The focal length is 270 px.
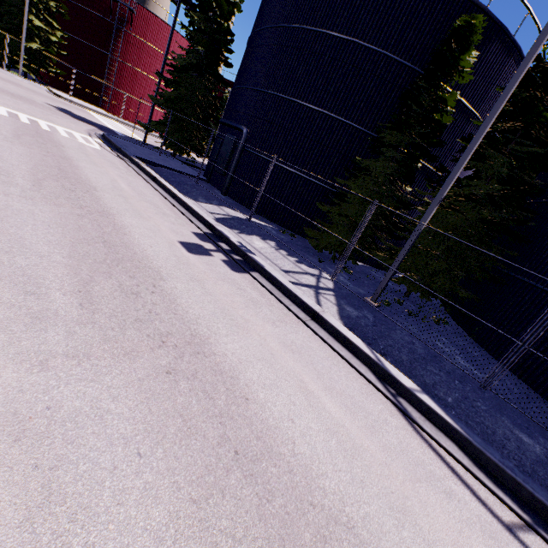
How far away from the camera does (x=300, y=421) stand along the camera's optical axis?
147 inches

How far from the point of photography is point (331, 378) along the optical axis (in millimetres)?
4914

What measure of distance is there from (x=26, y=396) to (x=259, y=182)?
14.5 metres

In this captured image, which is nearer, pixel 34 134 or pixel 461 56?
pixel 461 56

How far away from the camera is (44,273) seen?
4160 millimetres

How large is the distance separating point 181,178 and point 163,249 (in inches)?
420

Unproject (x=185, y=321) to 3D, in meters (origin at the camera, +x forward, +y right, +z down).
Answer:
(4.59, -1.48, 0.80)

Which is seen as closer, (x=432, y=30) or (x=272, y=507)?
(x=272, y=507)

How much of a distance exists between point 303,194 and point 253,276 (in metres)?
8.79

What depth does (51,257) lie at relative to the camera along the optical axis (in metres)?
4.58

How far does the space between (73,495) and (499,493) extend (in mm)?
5461

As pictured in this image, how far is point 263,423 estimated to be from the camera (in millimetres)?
3453

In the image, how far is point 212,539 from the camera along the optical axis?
2.24 m

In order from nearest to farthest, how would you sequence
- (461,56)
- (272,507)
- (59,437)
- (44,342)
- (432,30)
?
(59,437) → (272,507) → (44,342) → (461,56) → (432,30)

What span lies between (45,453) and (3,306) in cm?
209

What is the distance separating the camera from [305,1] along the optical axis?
44.0ft

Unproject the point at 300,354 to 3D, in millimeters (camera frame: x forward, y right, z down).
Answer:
(5184, 494, 1515)

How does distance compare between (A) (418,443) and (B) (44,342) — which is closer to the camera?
(B) (44,342)

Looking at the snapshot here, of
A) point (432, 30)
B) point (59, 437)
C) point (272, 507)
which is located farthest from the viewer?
point (432, 30)

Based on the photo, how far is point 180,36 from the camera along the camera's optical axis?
3478 cm

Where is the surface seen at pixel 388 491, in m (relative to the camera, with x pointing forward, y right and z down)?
(3.36, 1.40, 2.66)

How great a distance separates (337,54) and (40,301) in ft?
50.8

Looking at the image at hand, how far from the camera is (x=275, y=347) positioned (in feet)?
16.5
